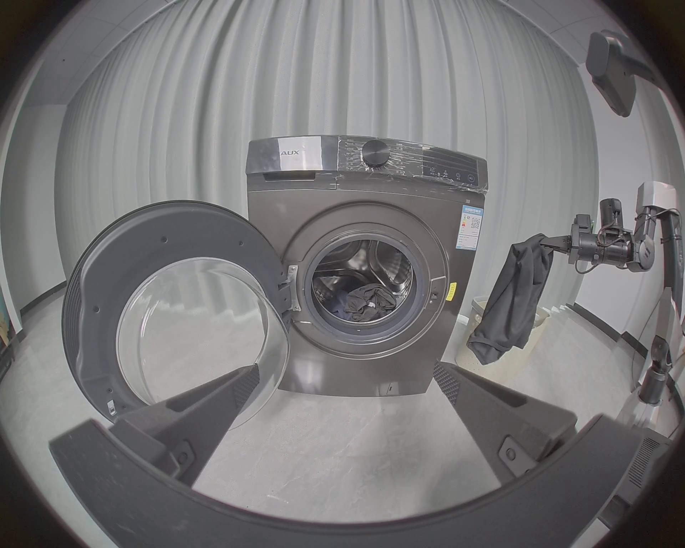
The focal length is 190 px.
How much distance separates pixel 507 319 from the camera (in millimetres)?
330

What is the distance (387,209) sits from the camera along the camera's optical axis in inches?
16.06

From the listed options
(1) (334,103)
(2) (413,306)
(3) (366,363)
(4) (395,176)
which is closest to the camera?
(4) (395,176)

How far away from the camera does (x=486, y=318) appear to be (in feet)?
1.269

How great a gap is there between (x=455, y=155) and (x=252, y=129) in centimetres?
92.9

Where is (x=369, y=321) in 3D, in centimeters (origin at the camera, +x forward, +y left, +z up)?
(60.5, -9.0, -15.8)

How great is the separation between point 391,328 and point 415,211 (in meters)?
0.330

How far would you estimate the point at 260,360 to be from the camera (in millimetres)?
364

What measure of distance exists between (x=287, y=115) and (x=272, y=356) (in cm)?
102.1

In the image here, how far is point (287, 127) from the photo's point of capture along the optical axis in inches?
29.13

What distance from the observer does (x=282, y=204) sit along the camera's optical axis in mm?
402

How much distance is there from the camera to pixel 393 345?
53.9cm

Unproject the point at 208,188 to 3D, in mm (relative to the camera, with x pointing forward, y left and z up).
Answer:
(837, 747, 476)

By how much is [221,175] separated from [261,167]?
0.720m

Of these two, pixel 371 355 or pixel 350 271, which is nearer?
pixel 371 355

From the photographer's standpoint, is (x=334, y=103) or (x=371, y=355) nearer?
(x=371, y=355)

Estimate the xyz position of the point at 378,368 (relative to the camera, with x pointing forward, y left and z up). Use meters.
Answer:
(0.572, -0.121, -0.315)

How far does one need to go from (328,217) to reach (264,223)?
6.14 inches

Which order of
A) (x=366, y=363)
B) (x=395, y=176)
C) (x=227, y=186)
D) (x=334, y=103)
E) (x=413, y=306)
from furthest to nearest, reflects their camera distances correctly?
(x=227, y=186)
(x=334, y=103)
(x=366, y=363)
(x=413, y=306)
(x=395, y=176)

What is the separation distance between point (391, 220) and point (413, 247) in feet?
0.284

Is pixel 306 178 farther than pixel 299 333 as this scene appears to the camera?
No

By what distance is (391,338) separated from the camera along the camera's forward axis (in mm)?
530

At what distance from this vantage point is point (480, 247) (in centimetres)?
99.7
